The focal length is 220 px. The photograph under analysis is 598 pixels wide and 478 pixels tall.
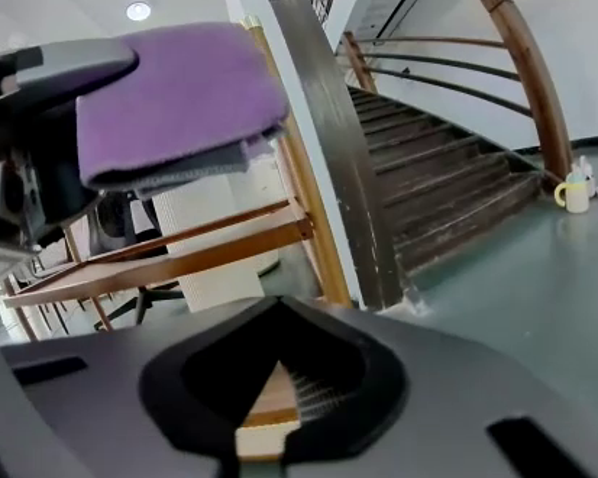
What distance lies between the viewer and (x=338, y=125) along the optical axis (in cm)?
57.1

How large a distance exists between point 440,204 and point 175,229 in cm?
122.3

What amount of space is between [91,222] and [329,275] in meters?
1.051

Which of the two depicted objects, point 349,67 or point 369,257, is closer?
point 369,257

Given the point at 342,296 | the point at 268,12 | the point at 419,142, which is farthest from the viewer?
the point at 419,142

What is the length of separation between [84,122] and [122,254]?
525 millimetres

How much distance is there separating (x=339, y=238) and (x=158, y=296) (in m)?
0.971

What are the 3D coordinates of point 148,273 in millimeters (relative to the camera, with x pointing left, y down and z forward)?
(152, 41, 198)

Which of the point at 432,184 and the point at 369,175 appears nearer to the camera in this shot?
the point at 369,175

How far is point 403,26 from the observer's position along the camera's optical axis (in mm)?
2404

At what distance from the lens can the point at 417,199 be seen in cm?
102.9

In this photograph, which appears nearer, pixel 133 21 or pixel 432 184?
pixel 432 184

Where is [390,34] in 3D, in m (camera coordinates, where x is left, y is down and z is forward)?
(-1.522, -3.048, 2.336)

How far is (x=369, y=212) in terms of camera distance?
63.4cm

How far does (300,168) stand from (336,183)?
0.420m

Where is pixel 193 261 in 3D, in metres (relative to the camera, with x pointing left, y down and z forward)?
(0.100, 0.024, 0.197)

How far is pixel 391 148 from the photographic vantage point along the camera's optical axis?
138.4 centimetres

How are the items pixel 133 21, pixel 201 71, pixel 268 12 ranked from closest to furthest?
1. pixel 201 71
2. pixel 268 12
3. pixel 133 21

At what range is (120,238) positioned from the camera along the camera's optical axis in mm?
772

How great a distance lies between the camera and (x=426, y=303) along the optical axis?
657 millimetres

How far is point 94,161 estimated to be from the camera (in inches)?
3.31

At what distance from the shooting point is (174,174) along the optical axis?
11.1 cm

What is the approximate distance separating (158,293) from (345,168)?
108.3 cm
